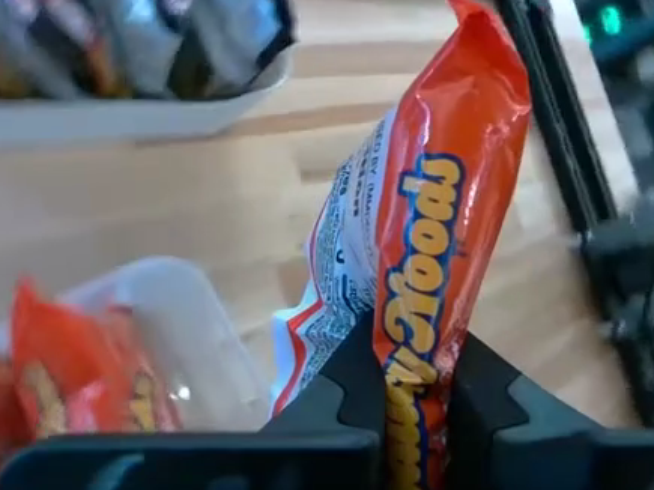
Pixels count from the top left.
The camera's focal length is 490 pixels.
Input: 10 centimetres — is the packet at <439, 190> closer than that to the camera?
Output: yes
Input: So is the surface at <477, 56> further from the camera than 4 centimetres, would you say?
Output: yes
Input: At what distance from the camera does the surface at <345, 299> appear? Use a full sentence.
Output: In camera coordinates, the surface at <345, 299> has a depth of 10.3 centimetres.
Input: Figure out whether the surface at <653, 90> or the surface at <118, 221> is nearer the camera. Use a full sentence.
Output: Of the surface at <118, 221> and the surface at <653, 90>, the camera is closer to the surface at <118, 221>.
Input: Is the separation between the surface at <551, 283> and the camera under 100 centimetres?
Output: yes
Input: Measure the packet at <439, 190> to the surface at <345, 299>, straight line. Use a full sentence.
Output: The real-world distance between the packet at <439, 190> and the surface at <345, 299> is approximately 3.6 centimetres.
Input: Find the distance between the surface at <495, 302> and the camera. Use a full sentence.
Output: The range from the camera to the surface at <495, 302> is 45.9 centimetres.
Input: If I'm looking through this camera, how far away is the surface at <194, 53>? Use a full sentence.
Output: The camera is separated from the surface at <194, 53> by 24.4 centimetres.
